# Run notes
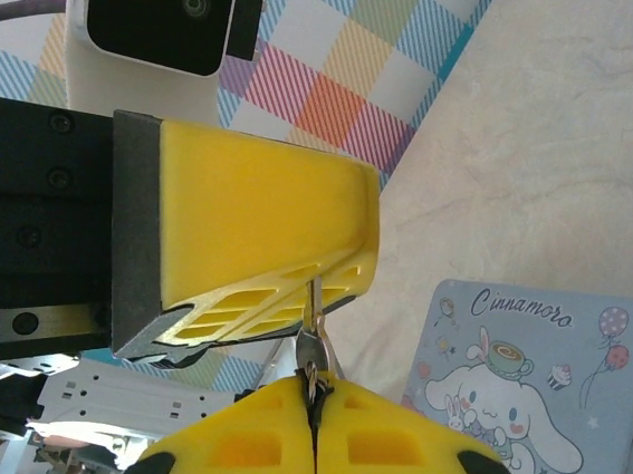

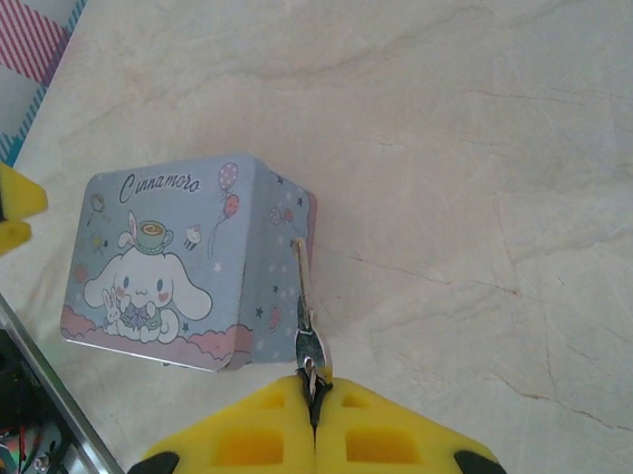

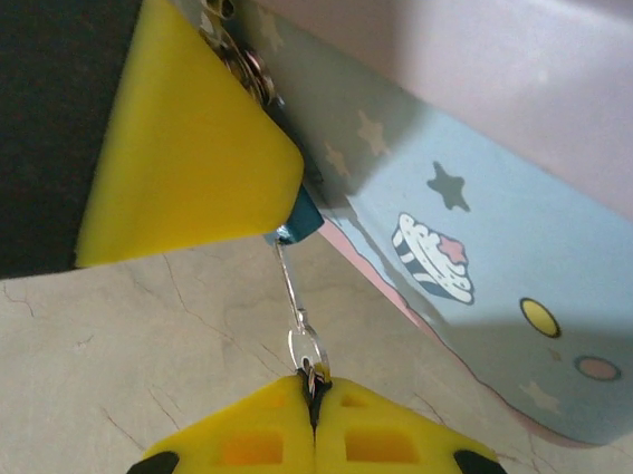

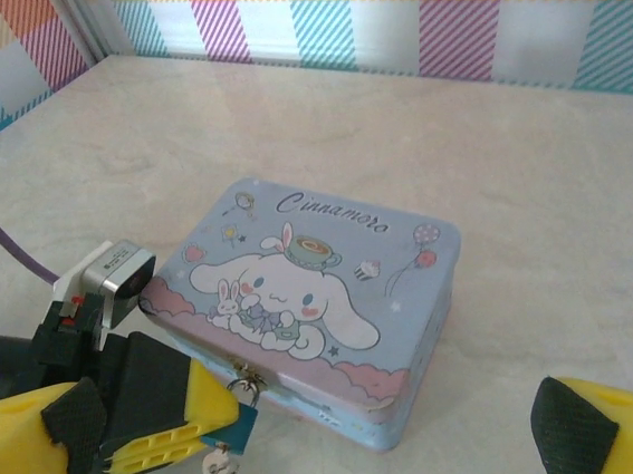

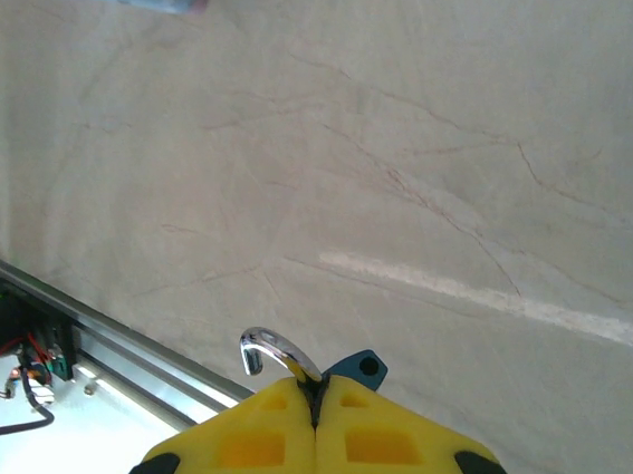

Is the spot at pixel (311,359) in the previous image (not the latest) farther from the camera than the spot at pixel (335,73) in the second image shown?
nope

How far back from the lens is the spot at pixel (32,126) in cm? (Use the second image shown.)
approx. 58.0 centimeters

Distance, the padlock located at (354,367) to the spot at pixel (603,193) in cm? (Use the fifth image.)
approx. 10.1 centimeters

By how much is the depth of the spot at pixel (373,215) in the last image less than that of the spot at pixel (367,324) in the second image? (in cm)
8.9 centimeters

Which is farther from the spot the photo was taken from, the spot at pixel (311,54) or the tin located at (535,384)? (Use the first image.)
the spot at pixel (311,54)

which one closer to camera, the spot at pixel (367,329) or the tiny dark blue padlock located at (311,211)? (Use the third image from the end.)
the tiny dark blue padlock located at (311,211)

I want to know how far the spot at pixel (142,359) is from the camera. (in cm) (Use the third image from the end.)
approx. 16.7 centimeters

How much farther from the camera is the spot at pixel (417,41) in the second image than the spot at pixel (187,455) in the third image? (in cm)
24.1 centimeters

